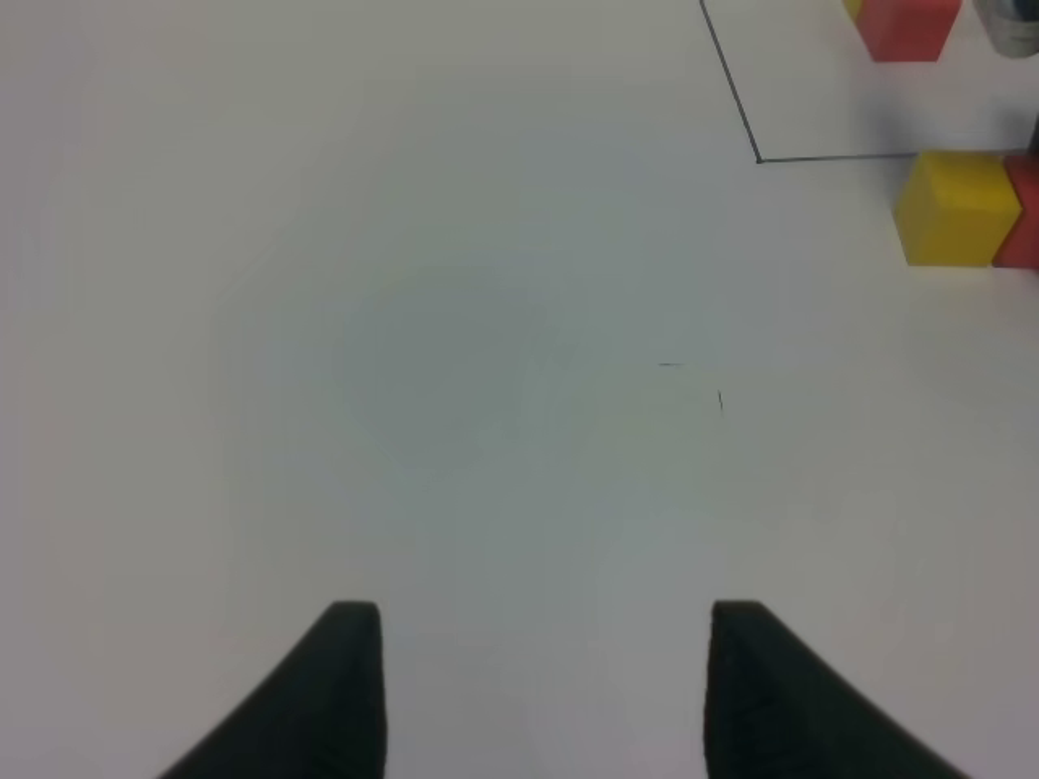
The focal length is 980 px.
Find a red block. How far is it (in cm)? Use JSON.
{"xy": [903, 31], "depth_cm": 49.6}
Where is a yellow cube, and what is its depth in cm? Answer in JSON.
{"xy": [958, 210], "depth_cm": 38.6}
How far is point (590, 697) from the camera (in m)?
0.283
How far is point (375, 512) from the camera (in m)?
0.323
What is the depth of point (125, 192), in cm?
42.8
